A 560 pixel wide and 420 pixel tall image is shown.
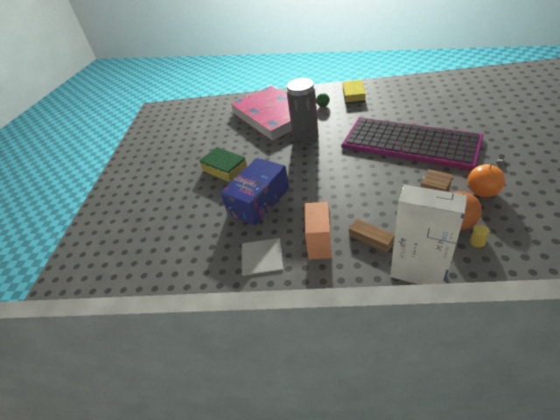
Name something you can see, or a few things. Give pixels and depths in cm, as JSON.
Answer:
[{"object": "sponge", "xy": [223, 164], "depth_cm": 89.7}, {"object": "box", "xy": [426, 234], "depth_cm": 54.7}, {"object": "jar", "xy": [303, 111], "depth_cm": 89.0}]

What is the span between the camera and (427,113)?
39.16 inches

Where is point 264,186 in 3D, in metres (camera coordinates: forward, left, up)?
(0.768, 0.031, 0.047)

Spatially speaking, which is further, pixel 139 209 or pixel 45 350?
pixel 139 209

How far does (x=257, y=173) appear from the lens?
80.2 centimetres

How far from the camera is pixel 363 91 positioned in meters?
1.07

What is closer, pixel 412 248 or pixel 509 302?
pixel 509 302

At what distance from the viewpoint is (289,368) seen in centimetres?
44.3

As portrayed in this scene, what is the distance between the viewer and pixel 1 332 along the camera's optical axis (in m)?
0.41

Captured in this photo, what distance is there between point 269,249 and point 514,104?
0.75m

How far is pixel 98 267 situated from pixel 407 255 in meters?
0.59

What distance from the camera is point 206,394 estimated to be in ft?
1.68

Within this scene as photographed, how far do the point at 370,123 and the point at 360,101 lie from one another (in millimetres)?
141

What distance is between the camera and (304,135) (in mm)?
935

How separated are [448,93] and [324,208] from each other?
0.62 metres

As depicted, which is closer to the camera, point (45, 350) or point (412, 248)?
point (45, 350)

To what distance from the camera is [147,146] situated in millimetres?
1067

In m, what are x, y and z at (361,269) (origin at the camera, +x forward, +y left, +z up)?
(0.670, -0.145, -0.105)
